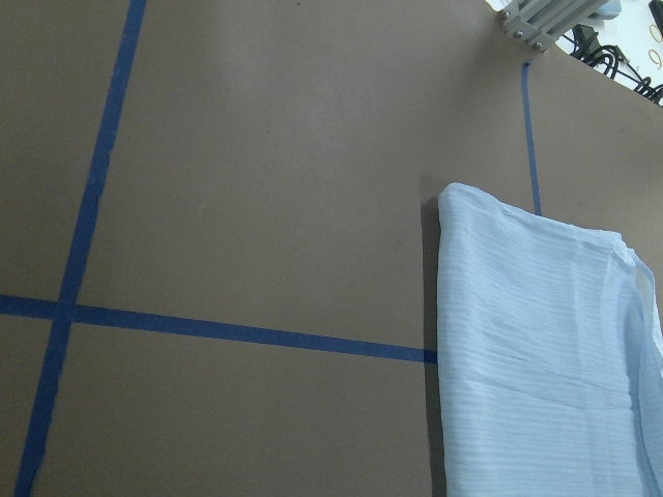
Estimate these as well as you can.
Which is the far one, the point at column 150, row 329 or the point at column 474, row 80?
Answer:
the point at column 474, row 80
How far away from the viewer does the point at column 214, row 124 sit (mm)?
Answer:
339 mm
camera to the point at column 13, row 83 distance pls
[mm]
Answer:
283 mm
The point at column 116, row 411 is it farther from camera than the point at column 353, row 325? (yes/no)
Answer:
no
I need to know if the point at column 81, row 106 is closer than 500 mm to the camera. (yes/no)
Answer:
yes
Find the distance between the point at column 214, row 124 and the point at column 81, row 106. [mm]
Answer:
84 mm
